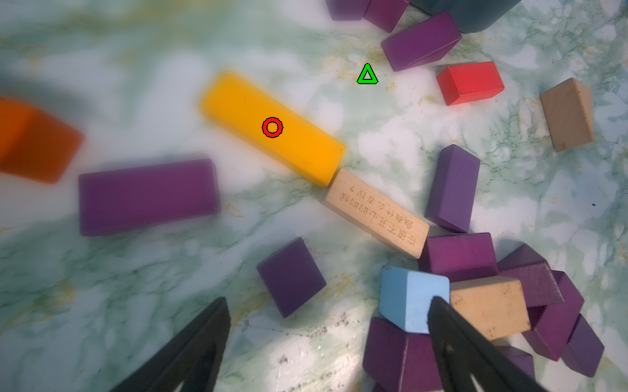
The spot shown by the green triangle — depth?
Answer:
190 mm
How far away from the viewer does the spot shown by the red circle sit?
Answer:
140 mm
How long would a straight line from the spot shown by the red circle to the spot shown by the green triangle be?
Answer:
102 mm
